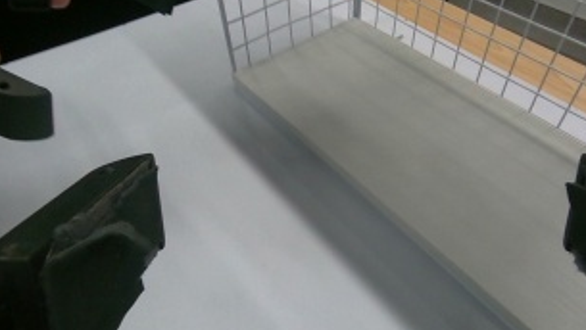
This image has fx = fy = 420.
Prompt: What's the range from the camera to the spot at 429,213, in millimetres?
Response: I'd estimate 265 mm.

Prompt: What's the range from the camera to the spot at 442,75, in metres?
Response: Looks like 0.356 m.

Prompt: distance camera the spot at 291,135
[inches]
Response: Around 13.5 in.

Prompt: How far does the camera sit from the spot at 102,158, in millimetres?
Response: Close to 340 mm.

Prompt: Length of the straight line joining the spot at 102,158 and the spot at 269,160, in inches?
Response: Around 5.2 in, point to point.

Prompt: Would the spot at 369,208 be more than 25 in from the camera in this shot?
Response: No

